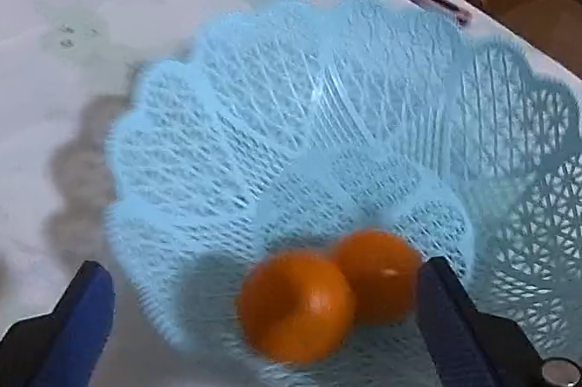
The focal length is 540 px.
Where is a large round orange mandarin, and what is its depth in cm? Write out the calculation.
Pixel: (295, 305)
Edges: (237, 307), (353, 307)
Apparent size = 353 - 237 = 116 px
Physical size ≈ 3.7 cm
Distance = focal length × physical size / apparent size = 540 × 3.7 / 116 = 17.2 cm
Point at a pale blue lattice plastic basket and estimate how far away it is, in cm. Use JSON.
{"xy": [305, 125], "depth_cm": 27.4}
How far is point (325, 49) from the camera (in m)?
0.278
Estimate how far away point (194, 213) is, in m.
0.221
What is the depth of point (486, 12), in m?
1.746
